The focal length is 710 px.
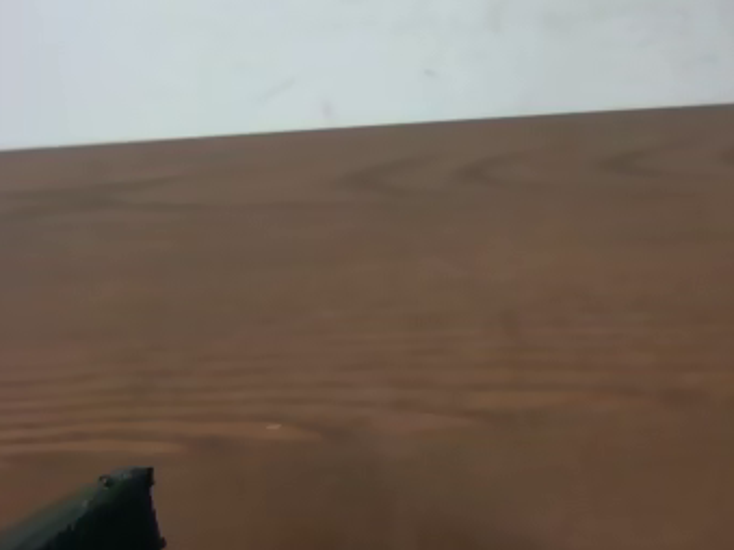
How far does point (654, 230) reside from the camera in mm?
434

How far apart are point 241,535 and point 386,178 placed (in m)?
0.30

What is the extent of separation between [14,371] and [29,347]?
0.76 inches

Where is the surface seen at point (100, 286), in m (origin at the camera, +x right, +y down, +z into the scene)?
(-0.157, 0.007, 0.451)

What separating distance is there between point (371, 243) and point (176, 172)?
0.649 ft

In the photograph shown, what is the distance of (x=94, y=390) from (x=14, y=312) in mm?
100

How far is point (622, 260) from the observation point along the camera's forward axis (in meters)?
0.41

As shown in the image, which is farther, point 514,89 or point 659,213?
point 514,89

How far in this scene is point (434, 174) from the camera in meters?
0.53

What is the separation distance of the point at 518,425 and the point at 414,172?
26.5cm

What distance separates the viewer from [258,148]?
599mm

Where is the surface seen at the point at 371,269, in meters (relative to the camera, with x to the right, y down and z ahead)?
(0.004, -0.003, 0.434)

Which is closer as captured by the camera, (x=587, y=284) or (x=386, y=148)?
(x=587, y=284)

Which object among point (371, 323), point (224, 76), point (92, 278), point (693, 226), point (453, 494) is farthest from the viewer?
point (224, 76)

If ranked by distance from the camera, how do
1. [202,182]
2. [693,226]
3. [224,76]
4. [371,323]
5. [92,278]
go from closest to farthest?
[371,323] < [693,226] < [92,278] < [202,182] < [224,76]

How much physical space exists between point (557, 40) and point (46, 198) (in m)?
0.41

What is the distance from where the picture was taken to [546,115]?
1.953 ft

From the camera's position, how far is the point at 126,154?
24.06 inches

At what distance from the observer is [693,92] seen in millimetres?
578

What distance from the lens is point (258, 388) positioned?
36.1 centimetres

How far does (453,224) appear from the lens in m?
0.47

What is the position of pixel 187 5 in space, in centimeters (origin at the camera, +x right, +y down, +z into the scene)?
(-13.5, -20.7, 55.9)

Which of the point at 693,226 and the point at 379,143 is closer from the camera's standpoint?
the point at 693,226
